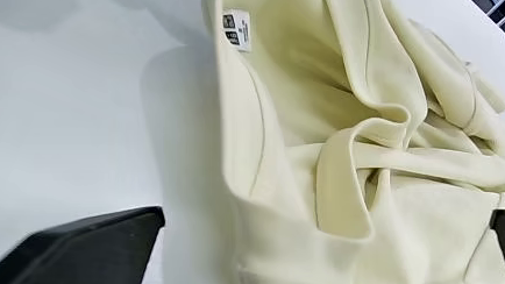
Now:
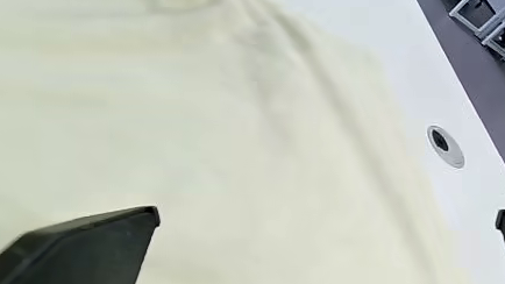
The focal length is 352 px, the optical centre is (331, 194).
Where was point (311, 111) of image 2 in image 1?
out of view
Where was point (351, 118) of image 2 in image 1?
out of view
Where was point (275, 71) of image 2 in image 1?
hidden
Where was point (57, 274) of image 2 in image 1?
on the gripper
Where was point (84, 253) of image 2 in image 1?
on the gripper
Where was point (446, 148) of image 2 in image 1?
out of view
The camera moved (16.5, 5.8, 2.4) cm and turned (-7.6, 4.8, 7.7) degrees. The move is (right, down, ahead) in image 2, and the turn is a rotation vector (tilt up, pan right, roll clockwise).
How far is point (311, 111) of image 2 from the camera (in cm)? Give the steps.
In image 1: out of view, so can't triangulate
Estimated depth ~ 30.0 cm
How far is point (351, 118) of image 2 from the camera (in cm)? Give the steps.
In image 1: out of view, so can't triangulate
Estimated depth ~ 32.8 cm
